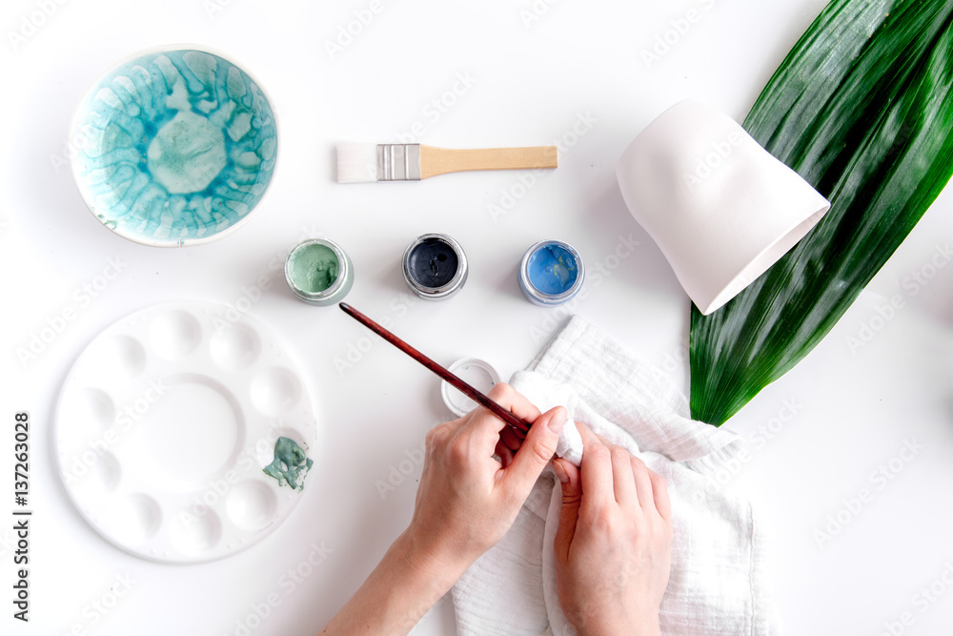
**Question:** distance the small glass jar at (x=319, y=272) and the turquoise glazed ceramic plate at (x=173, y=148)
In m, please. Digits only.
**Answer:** 0.128

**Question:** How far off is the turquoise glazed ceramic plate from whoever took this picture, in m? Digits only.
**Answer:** 0.490

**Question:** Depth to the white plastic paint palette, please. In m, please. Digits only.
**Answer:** 0.494

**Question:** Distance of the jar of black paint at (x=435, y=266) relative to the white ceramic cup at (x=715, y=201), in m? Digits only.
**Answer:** 0.179

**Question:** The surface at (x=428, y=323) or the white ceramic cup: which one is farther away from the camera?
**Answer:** surface at (x=428, y=323)

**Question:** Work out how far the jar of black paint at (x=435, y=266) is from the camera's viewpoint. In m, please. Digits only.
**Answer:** 0.484

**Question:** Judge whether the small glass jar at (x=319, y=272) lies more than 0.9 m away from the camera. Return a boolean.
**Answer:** false

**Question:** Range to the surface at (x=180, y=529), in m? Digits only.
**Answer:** 0.489

